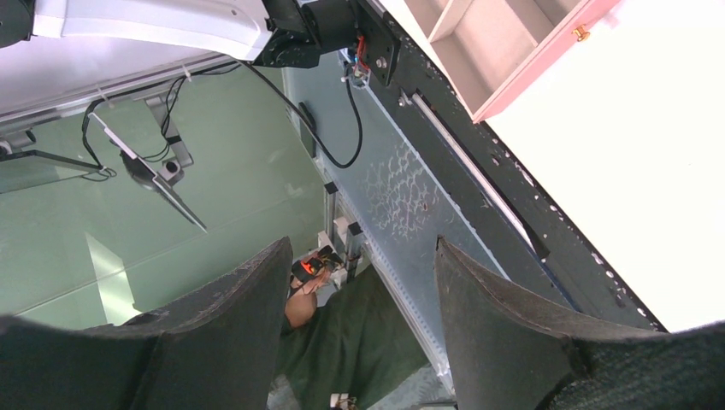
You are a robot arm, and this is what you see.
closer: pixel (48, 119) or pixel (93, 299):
pixel (48, 119)
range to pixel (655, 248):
25 cm
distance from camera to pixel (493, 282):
10 cm
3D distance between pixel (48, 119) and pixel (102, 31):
54 cm
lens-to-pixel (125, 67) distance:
70 cm
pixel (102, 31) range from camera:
30 cm
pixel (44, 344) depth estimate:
4 cm
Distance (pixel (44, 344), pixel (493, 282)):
9 cm
